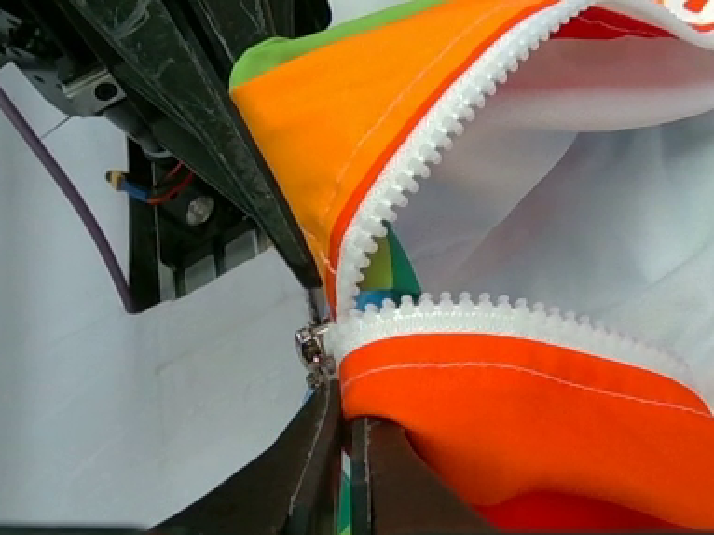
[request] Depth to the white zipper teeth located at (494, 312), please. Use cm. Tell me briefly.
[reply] 13.0 cm from the camera.
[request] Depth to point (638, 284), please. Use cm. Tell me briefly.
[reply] 26.5 cm from the camera.
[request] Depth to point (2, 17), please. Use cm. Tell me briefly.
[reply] 35.5 cm from the camera.
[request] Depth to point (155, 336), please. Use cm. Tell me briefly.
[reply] 41.6 cm from the camera.
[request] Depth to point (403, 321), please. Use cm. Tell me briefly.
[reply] 13.0 cm from the camera.
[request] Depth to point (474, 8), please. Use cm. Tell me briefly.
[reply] 14.9 cm from the camera.
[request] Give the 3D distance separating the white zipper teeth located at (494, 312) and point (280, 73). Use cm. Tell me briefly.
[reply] Looks like 6.6 cm.
